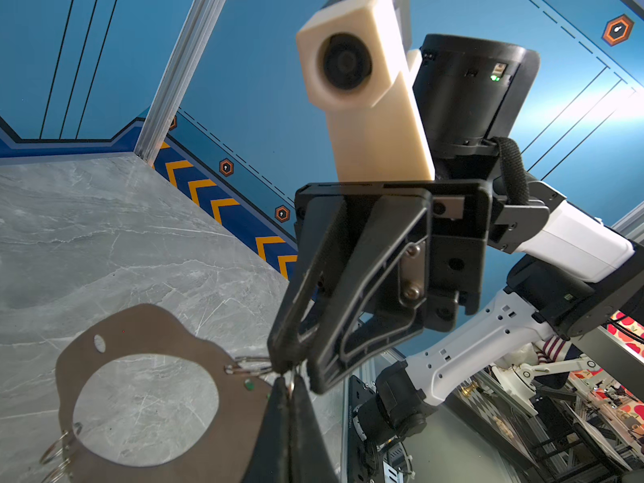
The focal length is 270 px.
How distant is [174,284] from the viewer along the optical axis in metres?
0.449

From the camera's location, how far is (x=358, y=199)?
140 millimetres

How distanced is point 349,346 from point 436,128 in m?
0.141

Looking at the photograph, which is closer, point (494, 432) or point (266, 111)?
point (266, 111)

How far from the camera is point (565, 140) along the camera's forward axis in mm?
637

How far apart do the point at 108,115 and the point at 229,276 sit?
440mm

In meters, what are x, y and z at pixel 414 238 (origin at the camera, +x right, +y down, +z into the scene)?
(0.040, -0.001, 0.126)

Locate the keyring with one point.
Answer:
(146, 330)

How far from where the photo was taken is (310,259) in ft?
0.386

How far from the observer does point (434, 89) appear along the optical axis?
175mm

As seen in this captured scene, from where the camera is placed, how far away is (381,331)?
13.0 cm

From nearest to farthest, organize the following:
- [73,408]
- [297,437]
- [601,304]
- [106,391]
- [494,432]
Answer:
[297,437] → [73,408] → [106,391] → [601,304] → [494,432]

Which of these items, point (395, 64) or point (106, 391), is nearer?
point (395, 64)

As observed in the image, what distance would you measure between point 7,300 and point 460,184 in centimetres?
45.2

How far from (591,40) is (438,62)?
0.660 metres

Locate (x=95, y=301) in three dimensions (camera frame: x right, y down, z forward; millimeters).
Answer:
(-311, 77, 336)

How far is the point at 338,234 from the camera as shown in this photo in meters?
0.137

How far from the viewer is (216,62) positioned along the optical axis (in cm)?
64.3
